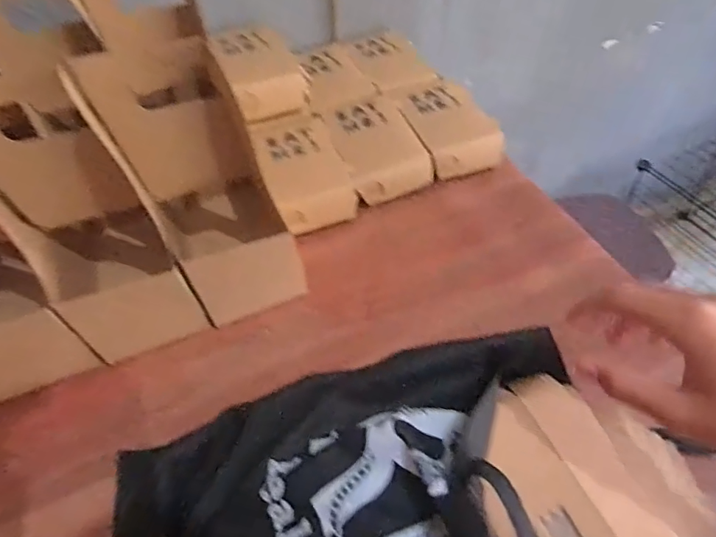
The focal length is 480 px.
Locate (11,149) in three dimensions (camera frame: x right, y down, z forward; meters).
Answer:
(-0.260, -0.091, 0.402)

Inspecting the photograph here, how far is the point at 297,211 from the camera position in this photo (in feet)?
1.722

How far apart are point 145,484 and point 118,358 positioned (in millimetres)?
150

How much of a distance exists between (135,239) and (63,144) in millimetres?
128

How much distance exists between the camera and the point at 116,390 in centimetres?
45.3

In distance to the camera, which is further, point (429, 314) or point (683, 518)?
point (429, 314)

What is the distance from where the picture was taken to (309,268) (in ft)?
1.626

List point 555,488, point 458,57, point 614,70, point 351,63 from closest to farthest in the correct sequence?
point 555,488 → point 351,63 → point 458,57 → point 614,70

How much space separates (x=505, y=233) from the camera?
0.508 meters

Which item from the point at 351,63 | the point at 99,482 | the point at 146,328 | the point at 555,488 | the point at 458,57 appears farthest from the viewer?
the point at 458,57

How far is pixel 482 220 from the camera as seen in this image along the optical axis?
52.6cm

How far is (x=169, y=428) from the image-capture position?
431 millimetres

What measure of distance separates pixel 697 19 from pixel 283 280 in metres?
1.125

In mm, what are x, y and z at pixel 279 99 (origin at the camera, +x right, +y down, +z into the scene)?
(-89, -202, 586)

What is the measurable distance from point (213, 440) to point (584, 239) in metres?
0.388

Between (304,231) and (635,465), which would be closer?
(635,465)

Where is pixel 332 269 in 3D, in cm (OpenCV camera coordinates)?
(-2.2, 0.1, 49.8)

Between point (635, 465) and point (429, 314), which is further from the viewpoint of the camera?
point (429, 314)

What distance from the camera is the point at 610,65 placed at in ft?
3.476

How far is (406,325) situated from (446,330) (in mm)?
39

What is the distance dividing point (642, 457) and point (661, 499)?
30 mm

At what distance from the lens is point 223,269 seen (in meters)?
0.431

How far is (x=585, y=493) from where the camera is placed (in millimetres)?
285
